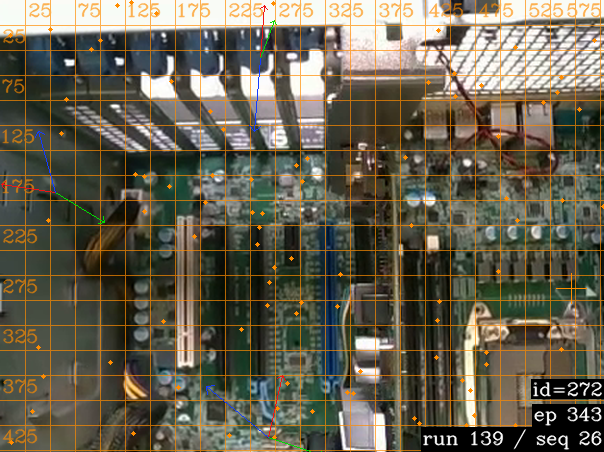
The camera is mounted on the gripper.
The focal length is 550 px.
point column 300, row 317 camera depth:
13 inches
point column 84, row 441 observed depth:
11 inches
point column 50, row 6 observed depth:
7 inches
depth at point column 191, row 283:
12 inches
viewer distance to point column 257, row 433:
12 inches
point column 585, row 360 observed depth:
12 inches
